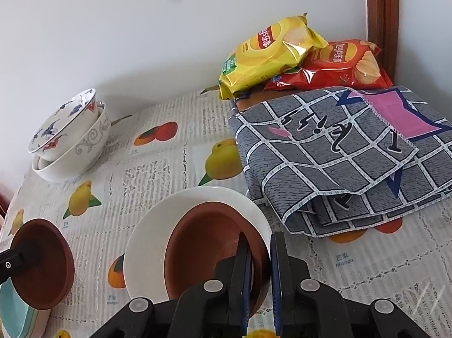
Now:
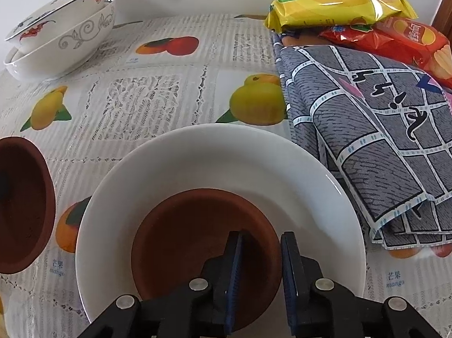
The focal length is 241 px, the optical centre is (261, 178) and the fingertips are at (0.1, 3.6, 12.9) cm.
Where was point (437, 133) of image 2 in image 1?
[363, 135]
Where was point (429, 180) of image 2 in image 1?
[352, 177]
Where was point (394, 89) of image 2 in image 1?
[316, 117]
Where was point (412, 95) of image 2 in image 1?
[333, 115]
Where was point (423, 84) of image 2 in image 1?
[343, 101]
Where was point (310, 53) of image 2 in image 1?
[245, 117]
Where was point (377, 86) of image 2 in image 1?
[302, 120]
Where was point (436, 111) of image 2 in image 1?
[360, 118]
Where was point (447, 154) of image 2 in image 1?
[374, 150]
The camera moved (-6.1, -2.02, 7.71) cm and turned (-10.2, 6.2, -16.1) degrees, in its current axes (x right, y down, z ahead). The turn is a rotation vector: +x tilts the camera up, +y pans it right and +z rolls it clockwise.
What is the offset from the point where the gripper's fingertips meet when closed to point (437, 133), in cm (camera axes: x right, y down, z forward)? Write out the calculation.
Match in image 1: (363, 135)
Lens distortion: too large to triangulate
Estimated depth ≈ 18.0 cm
Right of the camera ≈ 16.6 cm
Down from the camera ≈ -4.3 cm
From the fingertips = (right, down, depth) - fingertips = (16.6, -4.3, 18.0) - (0.1, 3.6, 12.9) = (16.5, -7.9, 5.1) cm
Would closing now pinch that exact spot? no
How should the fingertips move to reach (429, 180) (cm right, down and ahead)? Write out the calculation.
Match in image 1: (352, 177)
Lens distortion: too large to triangulate
Estimated depth ≈ 15.0 cm
Right of the camera ≈ 12.7 cm
Down from the camera ≈ 0.1 cm
From the fingertips = (right, down, depth) - fingertips = (12.7, 0.1, 15.0) - (0.1, 3.6, 12.9) = (12.6, -3.5, 2.1) cm
Would closing now pinch that exact spot? no
